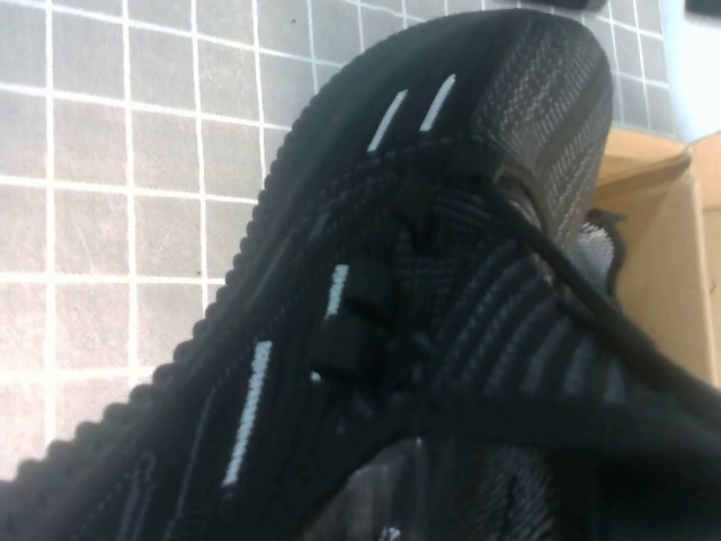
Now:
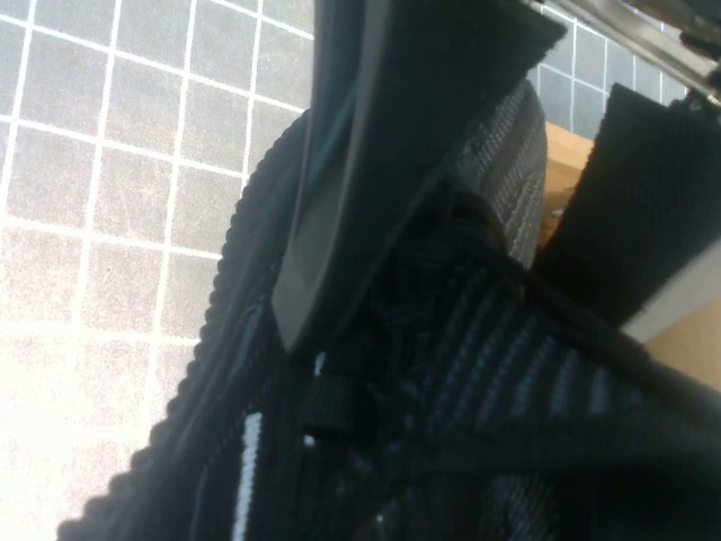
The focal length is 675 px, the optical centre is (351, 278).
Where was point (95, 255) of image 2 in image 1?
[61, 297]
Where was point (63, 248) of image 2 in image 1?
[28, 295]
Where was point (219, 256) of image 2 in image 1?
[189, 279]
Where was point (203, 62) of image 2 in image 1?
[143, 89]
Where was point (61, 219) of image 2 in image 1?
[21, 266]
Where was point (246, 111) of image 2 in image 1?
[194, 131]
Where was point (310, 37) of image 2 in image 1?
[249, 48]
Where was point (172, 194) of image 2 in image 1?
[131, 225]
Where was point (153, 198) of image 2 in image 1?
[112, 232]
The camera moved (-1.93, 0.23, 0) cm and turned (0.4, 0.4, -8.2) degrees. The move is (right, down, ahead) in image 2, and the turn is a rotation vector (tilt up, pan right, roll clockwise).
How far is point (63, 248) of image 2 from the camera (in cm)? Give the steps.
Same point in image 1: (28, 295)
Lens distortion: small
With the camera's turn undone = (28, 295) rotated by (-0.4, -0.4, 8.2) degrees = (23, 253)
Disparity in x = 23 - 63 = -40 px
Pixels from centre = 23 - 351 = -328 px
Depth = (focal length × move right - pixels from centre × move ahead) / disparity = (675 × (-1.93) - (-328) × 0) / (-40) = (-1302.75 - 0) / (-40) = -1302.75 / (-40) = 32.6 cm
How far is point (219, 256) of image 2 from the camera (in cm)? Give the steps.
Same point in image 1: (189, 279)
Lens distortion: small
With the camera's turn undone = (189, 279) rotated by (-0.4, -0.4, 8.2) degrees = (185, 260)
Disparity in x = 185 - 219 = -34 px
Pixels from centre = 185 - 351 = -166 px
Depth = (focal length × move right - pixels from centre × move ahead) / disparity = (675 × (-1.93) - (-166) × 0) / (-34) = (-1302.75 - 0) / (-34) = -1302.75 / (-34) = 38.3 cm
